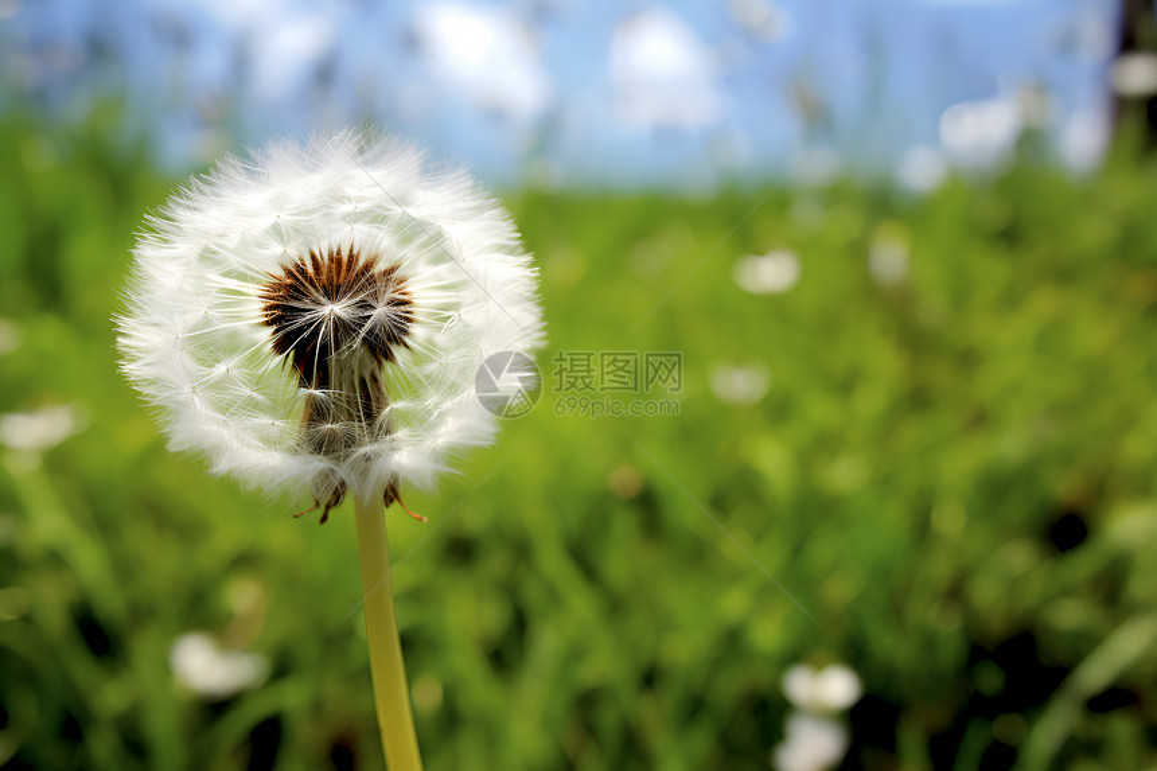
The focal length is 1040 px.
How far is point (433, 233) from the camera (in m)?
0.119
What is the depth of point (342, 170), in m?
0.119
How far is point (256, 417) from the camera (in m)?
0.115
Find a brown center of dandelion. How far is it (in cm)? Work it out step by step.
Location: (339, 350)
Edge pixels: (323, 520), (334, 250)
Size in pixels = √((334 − 323)² + (520 − 250)²) = 270 px
Actual size ≈ 2.6 cm
Depth = focal length × actual size / size in pixels = 1040 × 2.6 / 270 = 10.0 cm
